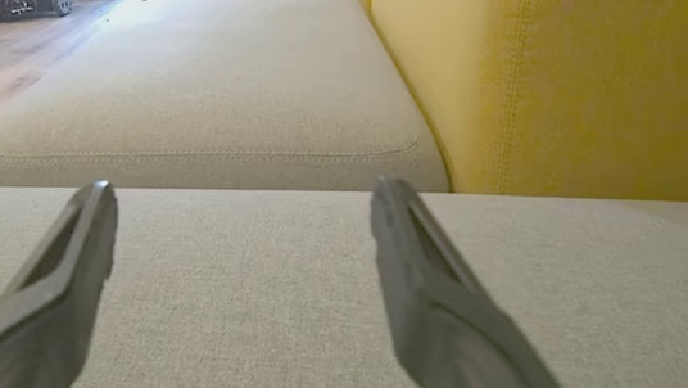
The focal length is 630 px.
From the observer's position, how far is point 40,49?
96.54 inches

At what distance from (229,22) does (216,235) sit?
0.769 meters

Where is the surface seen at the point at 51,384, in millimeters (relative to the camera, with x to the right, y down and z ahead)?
(-36, 24, 76)

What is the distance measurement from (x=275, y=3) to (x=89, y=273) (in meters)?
1.265

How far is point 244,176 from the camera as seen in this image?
25.77 inches

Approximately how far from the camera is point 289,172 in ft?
2.160

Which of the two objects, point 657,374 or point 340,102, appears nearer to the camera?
point 657,374

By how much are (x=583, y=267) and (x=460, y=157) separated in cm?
31.8

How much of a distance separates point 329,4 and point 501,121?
2.621 feet

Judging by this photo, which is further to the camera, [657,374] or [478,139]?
[478,139]

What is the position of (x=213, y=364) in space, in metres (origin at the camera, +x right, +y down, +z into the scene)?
(-0.061, 0.079, 0.295)

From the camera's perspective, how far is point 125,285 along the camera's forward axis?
0.345 m

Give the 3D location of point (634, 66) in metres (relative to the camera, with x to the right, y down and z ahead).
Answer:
(0.247, -0.112, 0.586)

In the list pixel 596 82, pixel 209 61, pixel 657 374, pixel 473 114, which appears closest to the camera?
pixel 657 374

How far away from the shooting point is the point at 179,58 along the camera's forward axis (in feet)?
2.869

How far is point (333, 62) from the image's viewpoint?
895 millimetres

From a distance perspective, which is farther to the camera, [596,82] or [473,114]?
[473,114]

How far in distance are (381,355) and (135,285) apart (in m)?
0.140

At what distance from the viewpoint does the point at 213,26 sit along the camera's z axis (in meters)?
1.069

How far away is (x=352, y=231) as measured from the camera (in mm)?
420

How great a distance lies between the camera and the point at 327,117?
2.328 feet

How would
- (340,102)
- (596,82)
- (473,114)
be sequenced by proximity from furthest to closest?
(340,102)
(473,114)
(596,82)

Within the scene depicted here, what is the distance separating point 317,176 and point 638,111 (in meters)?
0.296
